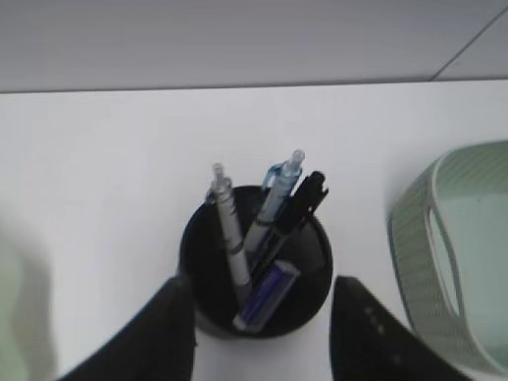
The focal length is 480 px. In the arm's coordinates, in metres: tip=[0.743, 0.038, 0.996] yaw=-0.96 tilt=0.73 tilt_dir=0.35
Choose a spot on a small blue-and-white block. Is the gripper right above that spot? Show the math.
Small blue-and-white block: pixel (267, 298)
Going straight down, the gripper lands at: (183, 332)
Gap right in the picture ≈ 0.033 m
Gap up in the picture ≈ 0.014 m
Picture right, in the arm's axes = (cos(yaw), sin(yaw)) = (cos(-0.96), sin(-0.96)) = (0.574, -0.819)
Picture up, in the arm's axes = (-sin(yaw), cos(yaw)) = (0.819, 0.574)
Move = gap right × picture right + gap up × picture up = 0.033 × (0.574, -0.819) + 0.014 × (0.819, 0.574) = (0.030, -0.019) m
New position = tip + move = (0.743, 0.038) + (0.030, -0.019) = (0.773, 0.019) m
Length of the move = √(0.030² + (-0.019)²) = 0.036 m
Lined up (within 0.02 m)? 0.036 ≥ 0.02, so no
